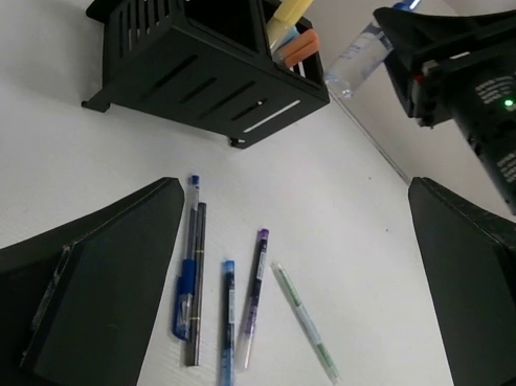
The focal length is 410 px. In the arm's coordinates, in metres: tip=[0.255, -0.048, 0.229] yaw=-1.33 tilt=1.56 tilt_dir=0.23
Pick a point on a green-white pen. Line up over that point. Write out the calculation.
Green-white pen: at (288, 287)
Spot straight below the gripper: (35, 303)
Error right in the picture ≈ 0.236 m
Error up in the picture ≈ 0.072 m
Picture right, in the arm's axes = (cos(yaw), sin(yaw)) = (cos(-1.33), sin(-1.33)) = (0.238, -0.971)
Picture up, in the arm's axes = (-sin(yaw), cos(yaw)) = (0.971, 0.238)
Move = error right * picture right + error up * picture up = 0.236 * (0.238, -0.971) + 0.072 * (0.971, 0.238) = (0.126, -0.212) m
Target = tip + move = (0.255, -0.048) + (0.126, -0.212) = (0.381, -0.260) m
Distance to move = sqrt(0.126^2 + (-0.212)^2) = 0.247 m
Lined up already (within 0.02 m)? 0.247 >= 0.02, so no
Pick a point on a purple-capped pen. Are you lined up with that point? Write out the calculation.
Purple-capped pen: at (248, 328)
Spot straight below the gripper: (35, 303)
Error right in the picture ≈ 0.184 m
Error up in the picture ≈ 0.019 m, after correcting for the viewing angle (in raw pixels, the point is below the landing spot)
Picture right, in the arm's axes = (cos(yaw), sin(yaw)) = (cos(-1.33), sin(-1.33)) = (0.238, -0.971)
Picture up, in the arm's axes = (-sin(yaw), cos(yaw)) = (0.971, 0.238)
Move = error right * picture right + error up * picture up = 0.184 * (0.238, -0.971) + 0.019 * (0.971, 0.238) = (0.062, -0.174) m
Target = tip + move = (0.255, -0.048) + (0.062, -0.174) = (0.317, -0.222) m
Distance to move = sqrt(0.062^2 + (-0.174)^2) = 0.185 m
Lined up (within 0.02 m)? 0.185 >= 0.02, so no
